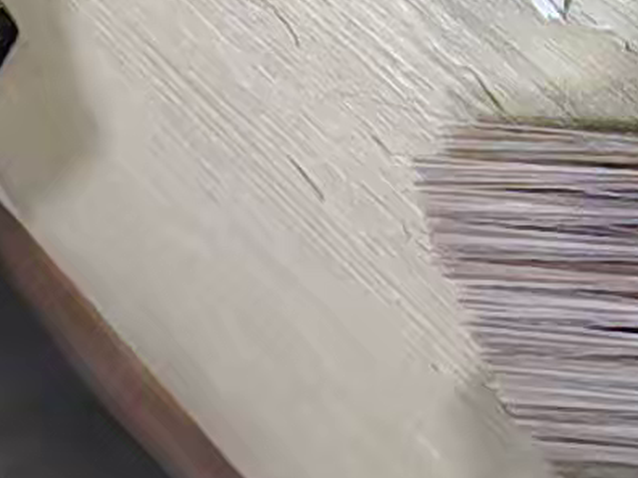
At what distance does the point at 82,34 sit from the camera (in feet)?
1.203

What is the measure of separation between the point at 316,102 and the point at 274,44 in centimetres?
2.0

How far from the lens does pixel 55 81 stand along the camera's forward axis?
1.358 ft

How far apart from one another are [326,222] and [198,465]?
256 mm

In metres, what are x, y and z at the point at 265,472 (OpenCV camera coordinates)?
(-0.025, 0.122, 0.472)

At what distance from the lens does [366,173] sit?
0.276 metres

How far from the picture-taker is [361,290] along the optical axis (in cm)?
31.1

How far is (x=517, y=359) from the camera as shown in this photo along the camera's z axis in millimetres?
229

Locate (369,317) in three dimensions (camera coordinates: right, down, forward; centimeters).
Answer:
(1.6, 2.7, 31.6)

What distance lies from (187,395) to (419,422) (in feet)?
0.686

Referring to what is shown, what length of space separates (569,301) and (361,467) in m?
0.192

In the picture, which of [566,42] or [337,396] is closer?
[566,42]

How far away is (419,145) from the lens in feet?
0.831

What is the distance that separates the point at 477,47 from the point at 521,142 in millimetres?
25

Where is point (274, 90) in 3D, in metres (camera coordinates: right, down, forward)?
(-0.015, -0.044, 0.289)

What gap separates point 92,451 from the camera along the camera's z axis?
514mm

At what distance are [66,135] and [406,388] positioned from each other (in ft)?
0.714

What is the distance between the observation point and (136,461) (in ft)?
1.694

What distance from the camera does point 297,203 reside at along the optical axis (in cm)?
31.3
